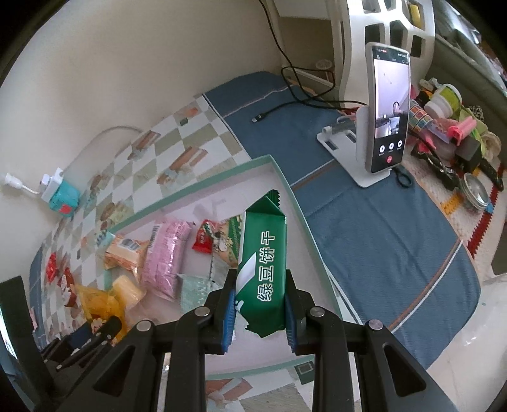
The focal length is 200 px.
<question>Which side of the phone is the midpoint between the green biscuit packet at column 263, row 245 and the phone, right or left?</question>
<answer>left</answer>
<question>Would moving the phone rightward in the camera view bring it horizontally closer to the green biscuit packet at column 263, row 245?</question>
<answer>no</answer>
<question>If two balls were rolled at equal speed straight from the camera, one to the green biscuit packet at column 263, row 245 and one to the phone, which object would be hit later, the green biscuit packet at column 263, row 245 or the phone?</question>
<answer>the phone</answer>
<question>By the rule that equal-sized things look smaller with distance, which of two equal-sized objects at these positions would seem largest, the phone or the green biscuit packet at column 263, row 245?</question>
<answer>the green biscuit packet</answer>
